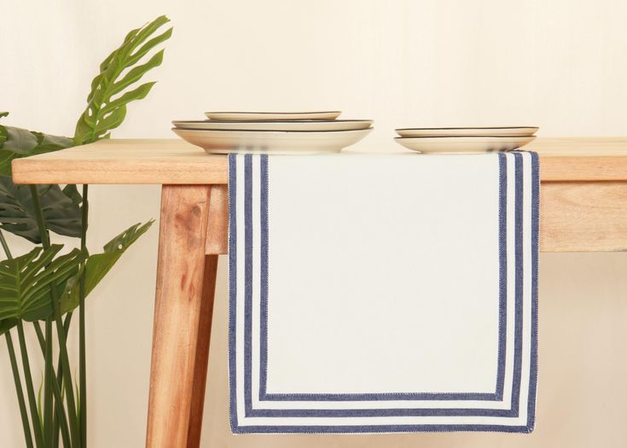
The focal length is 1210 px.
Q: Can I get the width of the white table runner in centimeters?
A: About 39 centimeters
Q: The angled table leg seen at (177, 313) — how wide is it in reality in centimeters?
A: About 6 centimeters
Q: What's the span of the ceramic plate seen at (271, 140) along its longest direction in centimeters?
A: About 25 centimeters
